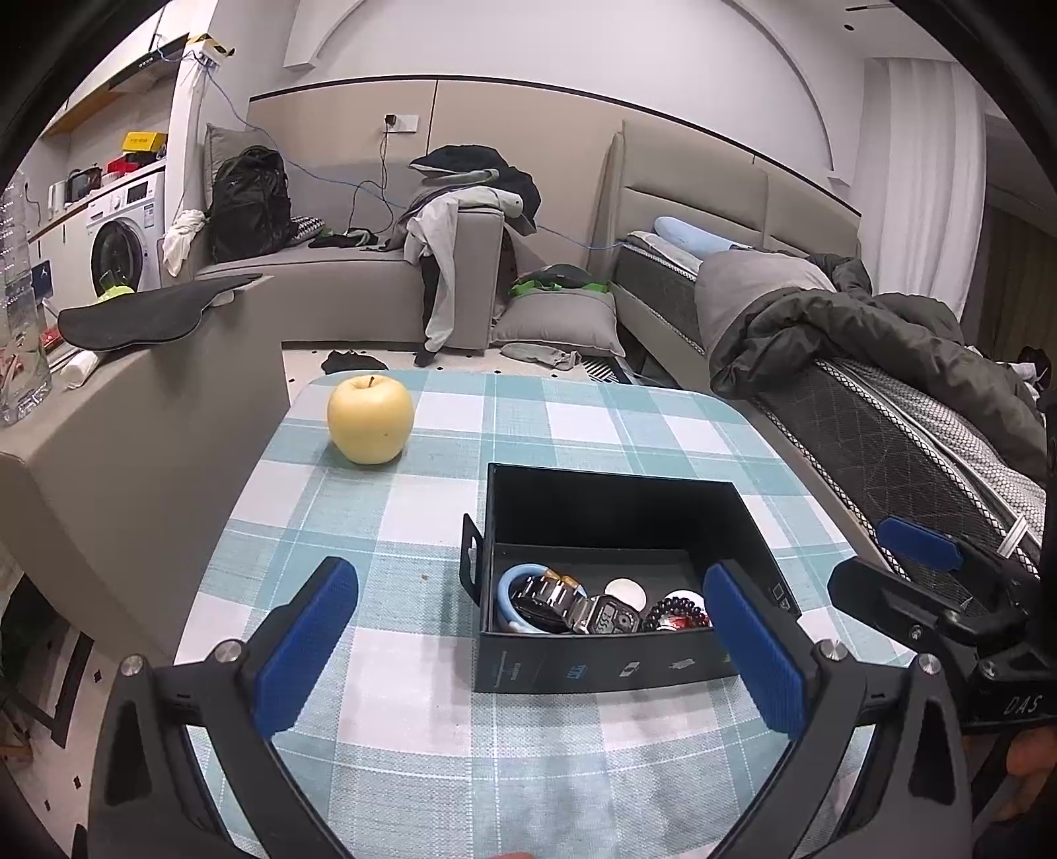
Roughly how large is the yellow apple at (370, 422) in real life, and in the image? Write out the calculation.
Real span: about 7.4 cm
Edge pixels: (370, 374), (370, 464)
Apparent span = 464 - 374 = 90 px
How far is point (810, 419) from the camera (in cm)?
67.1
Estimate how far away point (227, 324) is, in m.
0.29
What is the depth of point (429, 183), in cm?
115.5
